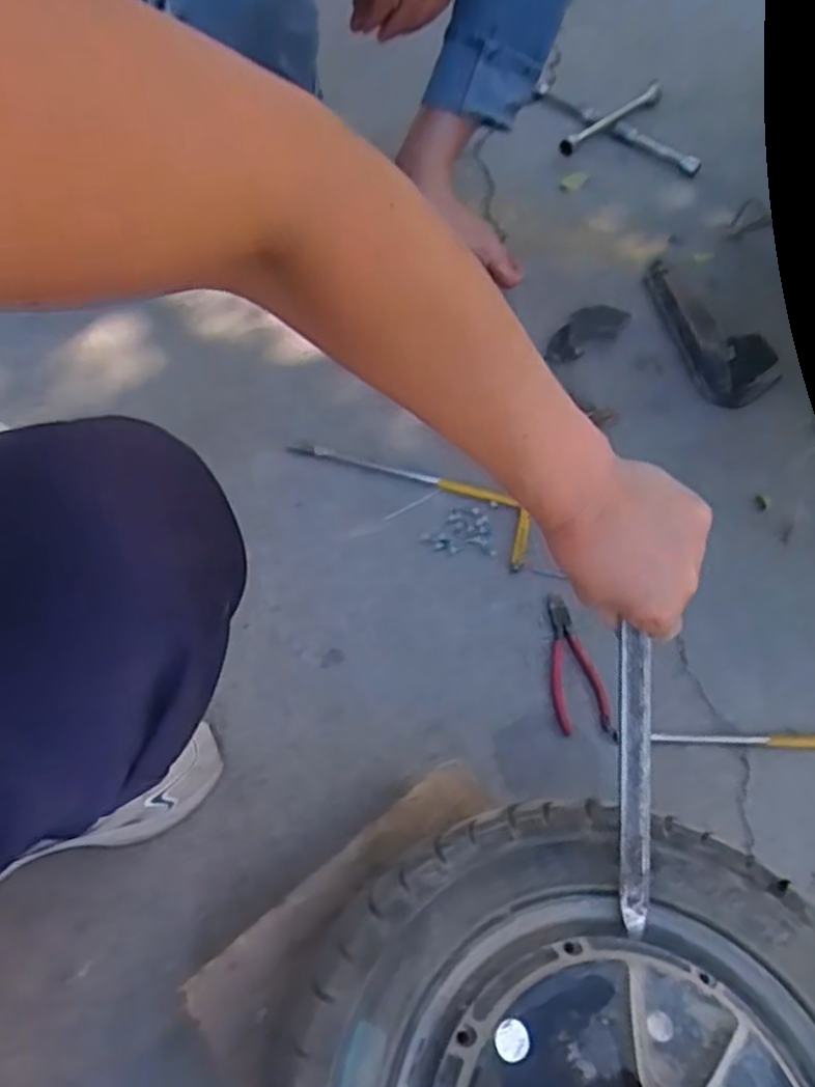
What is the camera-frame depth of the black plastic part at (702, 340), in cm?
107.0
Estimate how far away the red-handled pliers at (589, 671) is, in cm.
76.4
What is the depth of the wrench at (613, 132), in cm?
137.6
